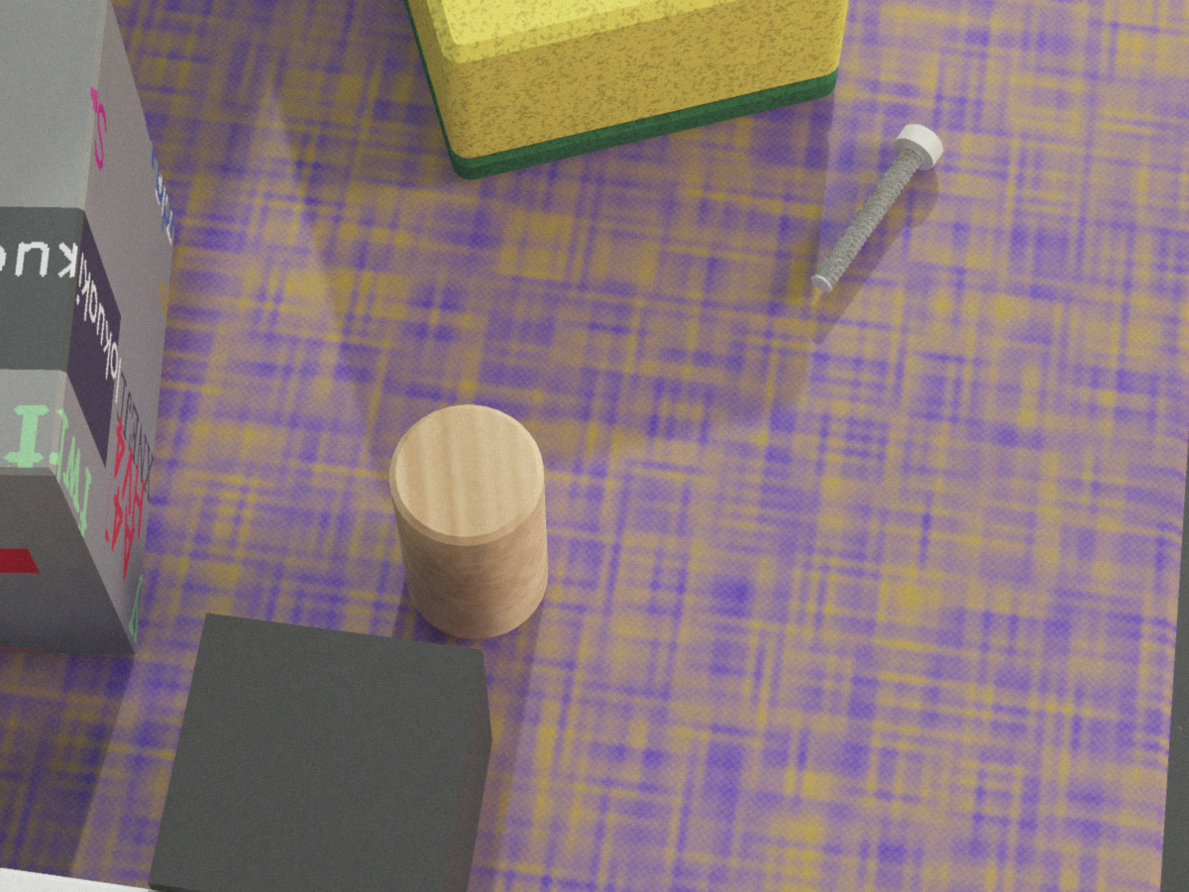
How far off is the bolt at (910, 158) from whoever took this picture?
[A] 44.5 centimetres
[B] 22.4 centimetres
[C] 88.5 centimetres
[A]
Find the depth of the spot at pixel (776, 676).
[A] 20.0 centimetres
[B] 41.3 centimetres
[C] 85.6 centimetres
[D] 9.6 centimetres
[B]
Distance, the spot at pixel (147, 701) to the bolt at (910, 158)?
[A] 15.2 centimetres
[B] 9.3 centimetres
[A]
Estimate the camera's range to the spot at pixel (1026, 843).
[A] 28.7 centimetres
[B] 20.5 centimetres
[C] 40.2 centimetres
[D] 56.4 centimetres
[C]
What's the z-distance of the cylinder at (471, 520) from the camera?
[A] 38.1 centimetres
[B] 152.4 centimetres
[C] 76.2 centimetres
[A]
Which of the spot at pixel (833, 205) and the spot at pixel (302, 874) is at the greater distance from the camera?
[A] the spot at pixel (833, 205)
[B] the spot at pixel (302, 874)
[A]
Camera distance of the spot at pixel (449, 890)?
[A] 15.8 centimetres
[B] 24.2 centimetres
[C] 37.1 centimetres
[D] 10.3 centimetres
[C]
